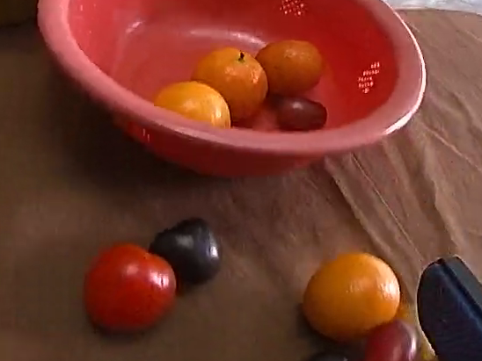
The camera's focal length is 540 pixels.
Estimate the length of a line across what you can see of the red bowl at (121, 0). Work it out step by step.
Real size ≈ 18.2 cm
Edges: (38, 5), (419, 108)
Apparent size = √((419 - 38)² + (108 - 5)²) = 395 px
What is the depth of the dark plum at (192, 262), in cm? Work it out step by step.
Real size ≈ 2.6 cm
Edges: (173, 225), (203, 283)
Apparent size = √((203 - 173)² + (283 - 225)²) = 65 px
Distance = focal length · real size / apparent size = 540 · 2.6 / 65 = 21.6 cm
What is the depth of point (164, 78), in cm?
30.3
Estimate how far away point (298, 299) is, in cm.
21.4
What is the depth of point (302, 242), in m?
0.238
